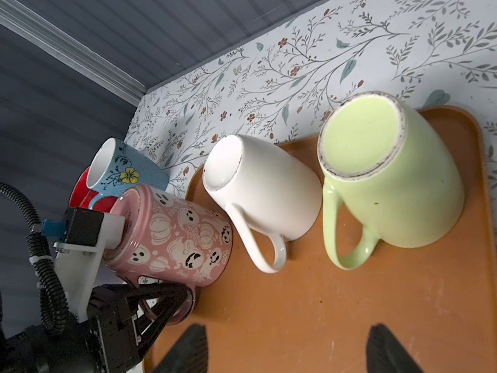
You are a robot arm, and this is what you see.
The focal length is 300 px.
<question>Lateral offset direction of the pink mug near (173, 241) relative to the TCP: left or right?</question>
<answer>left</answer>
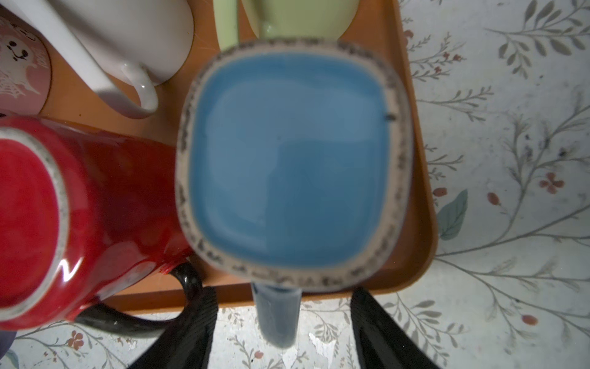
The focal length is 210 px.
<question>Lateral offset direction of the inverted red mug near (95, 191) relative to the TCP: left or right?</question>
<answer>left</answer>
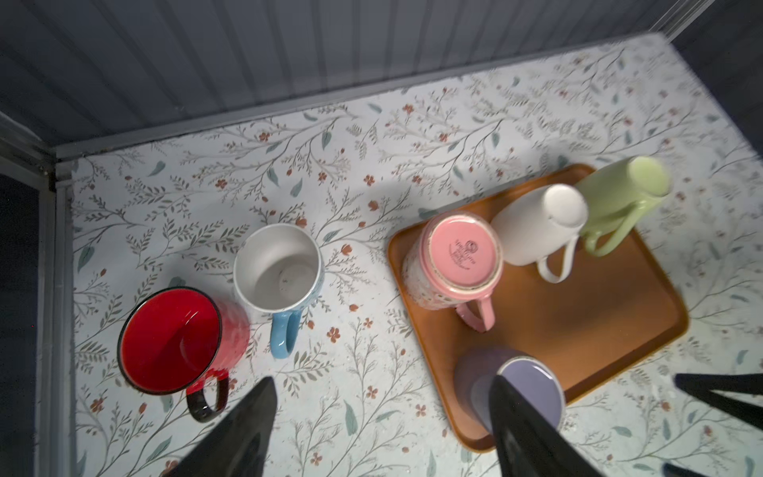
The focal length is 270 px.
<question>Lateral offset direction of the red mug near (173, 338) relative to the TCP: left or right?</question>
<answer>left</answer>
